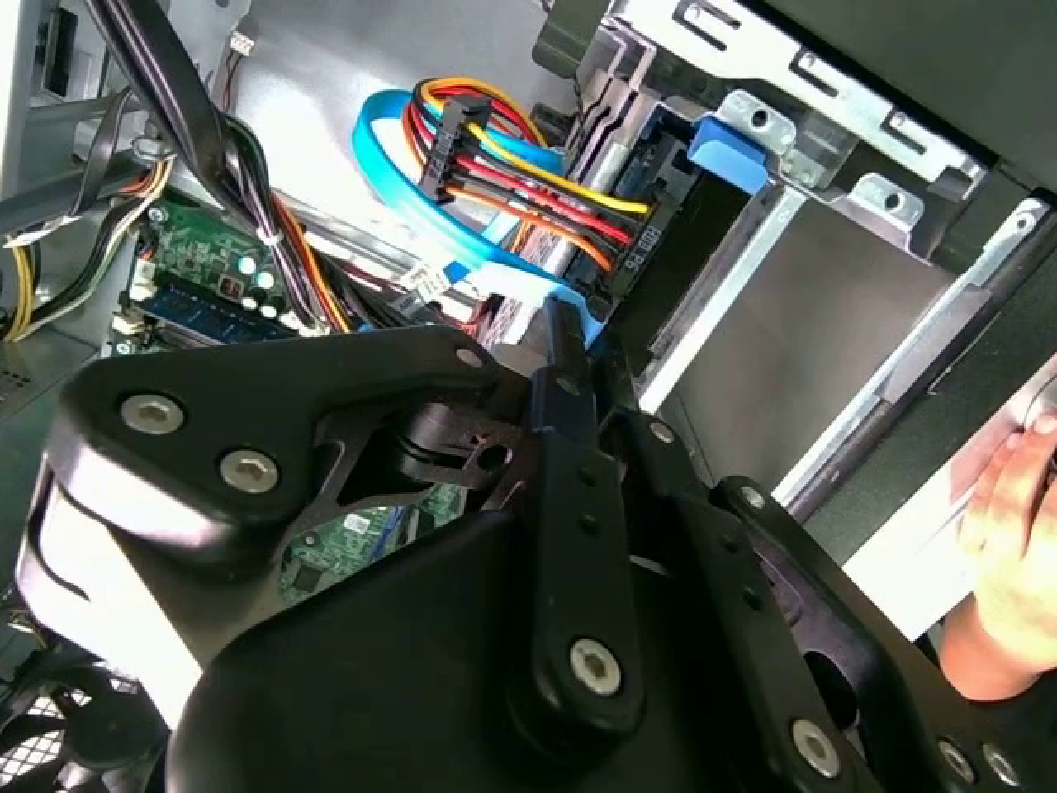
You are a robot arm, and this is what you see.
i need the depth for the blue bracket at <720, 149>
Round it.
About 13 cm

